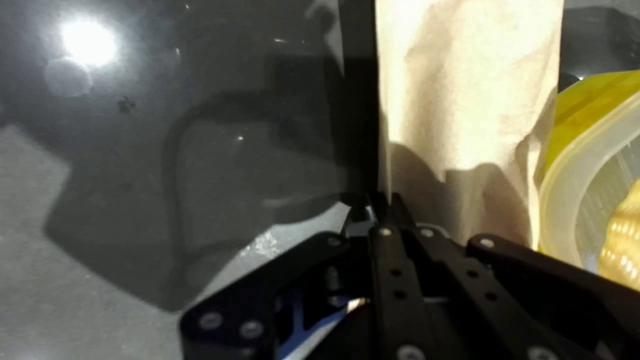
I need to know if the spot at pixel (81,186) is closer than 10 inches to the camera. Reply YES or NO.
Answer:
YES
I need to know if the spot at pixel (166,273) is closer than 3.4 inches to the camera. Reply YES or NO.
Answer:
NO
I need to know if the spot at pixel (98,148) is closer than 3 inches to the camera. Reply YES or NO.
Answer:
NO
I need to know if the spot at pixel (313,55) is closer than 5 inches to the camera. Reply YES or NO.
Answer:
NO
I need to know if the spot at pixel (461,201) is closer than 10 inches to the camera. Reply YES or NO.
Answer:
YES
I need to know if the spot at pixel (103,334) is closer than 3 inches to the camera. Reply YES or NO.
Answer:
NO
